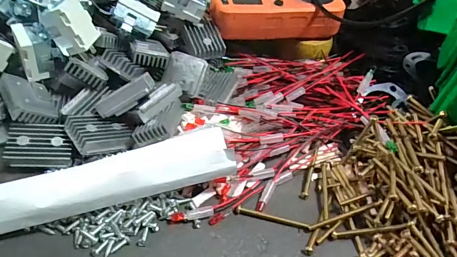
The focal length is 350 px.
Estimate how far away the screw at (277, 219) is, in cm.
25.3
